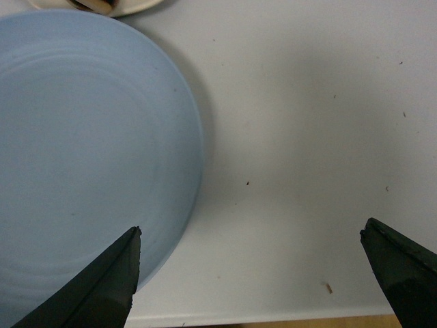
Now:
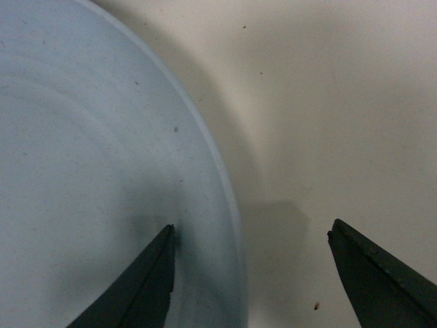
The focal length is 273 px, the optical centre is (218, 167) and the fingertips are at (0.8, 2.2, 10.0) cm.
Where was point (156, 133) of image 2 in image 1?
[164, 93]
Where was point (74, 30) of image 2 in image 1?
[126, 42]
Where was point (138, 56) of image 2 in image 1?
[157, 55]
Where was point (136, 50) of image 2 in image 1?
[156, 52]
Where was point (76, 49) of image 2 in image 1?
[125, 52]
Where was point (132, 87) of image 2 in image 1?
[153, 70]
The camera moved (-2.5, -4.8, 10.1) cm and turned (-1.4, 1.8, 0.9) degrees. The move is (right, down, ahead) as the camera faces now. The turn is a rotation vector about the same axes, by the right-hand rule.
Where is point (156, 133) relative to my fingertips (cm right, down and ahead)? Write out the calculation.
Same point in image 1: (164, 93)
Lens distortion: small
Without the rotation = (164, 93) rotated by (1.4, -1.8, -0.9) degrees = (153, 86)
Parallax in y = 86 - 133 = -47 px
Pixels from centre = 86 - 167 = -81 px
Depth = (focal length * move down - pixels from centre * move ahead) / parallax = (273 * (-4.8) - (-81) * 10.1) / (-47) = (-1310.4 - (-818.1)) / (-47) = -492.3 / (-47) = 10.5 cm
Right of the camera = (x - centre x) * depth / focal length = (156 - 218) * 10.5 / 273 = -2.4 cm
Down from the camera = (y - centre y) * depth / focal length = (133 - 167) * 10.5 / 273 = -1.3 cm
From the fingertips = (right, down, depth) - fingertips = (-2.4, -1.3, 10.5) - (0.8, 2.2, 10.0) = (-3.2, -3.5, 0.5) cm
Between the fingers? no
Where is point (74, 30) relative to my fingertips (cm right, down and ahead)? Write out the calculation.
Same point in image 1: (126, 42)
Lens distortion: small
Without the rotation = (126, 42) rotated by (1.4, -1.8, -0.9) degrees = (113, 34)
Parallax in x = 113 - 74 = 39 px
Pixels from centre = 113 - 218 = -105 px
Depth = (focal length * move right - pixels from centre * move ahead) / parallax = (273 * (-2.5) - (-105) * 10.1) / 39 = (-682.5 - (-1060.5)) / 39 = 378 / 39 = 9.7 cm
Right of the camera = (x - centre x) * depth / focal length = (74 - 218) * 9.7 / 273 = -5.1 cm
Down from the camera = (y - centre y) * depth / focal length = (30 - 167) * 9.7 / 273 = -4.9 cm
From the fingertips = (right, down, depth) - fingertips = (-5.1, -4.9, 9.7) - (0.8, 2.2, 10.0) = (-5.9, -7.1, -0.3) cm
Between the fingers? no
